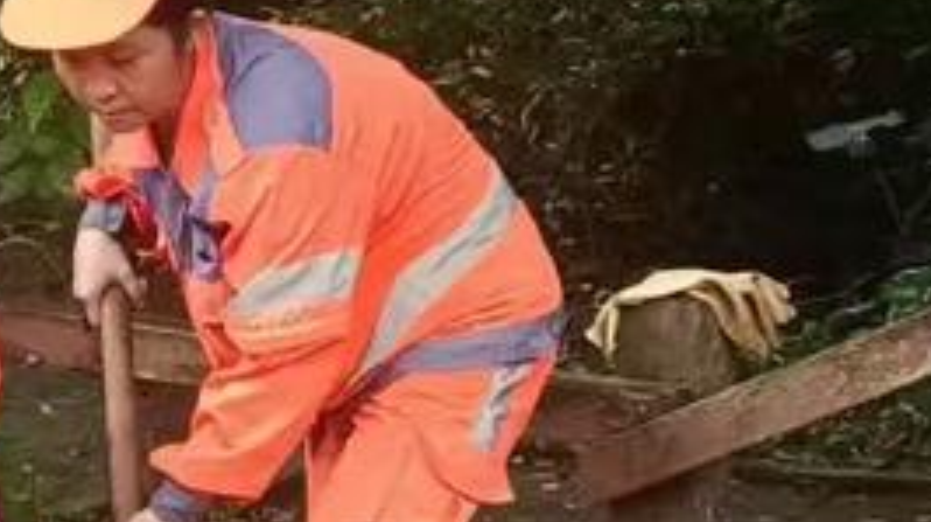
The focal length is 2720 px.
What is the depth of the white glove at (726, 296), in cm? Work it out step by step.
Edge pixels: (594, 313), (795, 316)
Physical size ≈ 31.6 cm
Size in pixels = √((795 - 594)² + (316 - 313)²) = 201 px
Distance = focal length · physical size / size in pixels = 2720 · 31.6 / 201 = 427.6 cm
